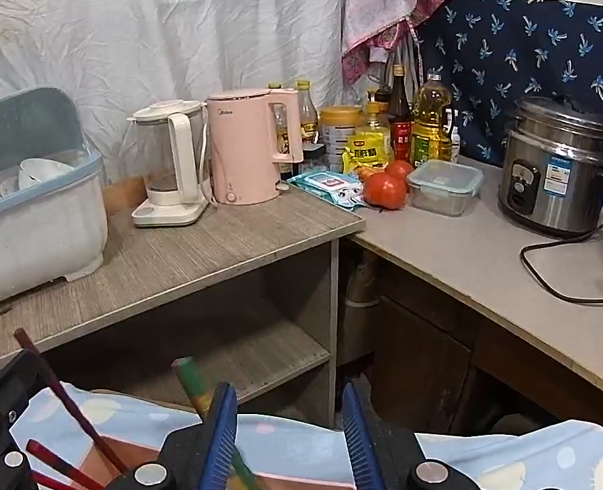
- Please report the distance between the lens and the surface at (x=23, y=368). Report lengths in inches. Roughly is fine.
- 6 inches
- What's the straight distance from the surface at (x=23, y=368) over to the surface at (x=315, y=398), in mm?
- 1017 millimeters
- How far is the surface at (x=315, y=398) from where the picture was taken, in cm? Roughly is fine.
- 108 centimeters
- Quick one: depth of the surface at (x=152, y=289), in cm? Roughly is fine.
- 59 centimeters
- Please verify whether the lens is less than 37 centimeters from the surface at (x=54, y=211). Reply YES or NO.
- NO
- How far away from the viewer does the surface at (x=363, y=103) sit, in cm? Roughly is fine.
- 120 centimeters
